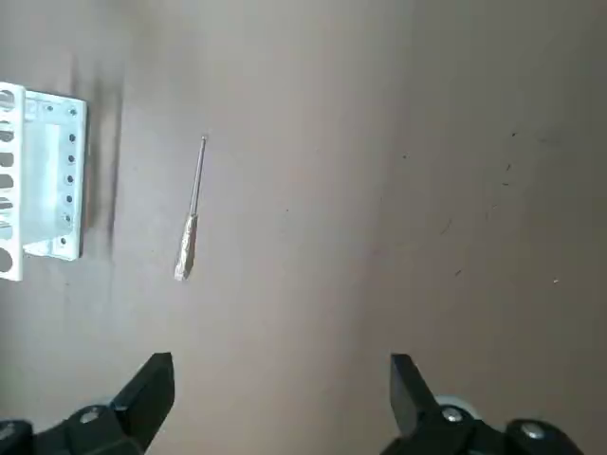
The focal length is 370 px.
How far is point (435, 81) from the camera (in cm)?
41.3
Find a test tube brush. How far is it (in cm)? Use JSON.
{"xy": [188, 225], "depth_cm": 48.8}
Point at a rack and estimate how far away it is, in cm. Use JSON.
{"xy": [43, 180], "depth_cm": 48.0}
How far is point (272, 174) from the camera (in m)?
0.459
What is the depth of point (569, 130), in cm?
40.2
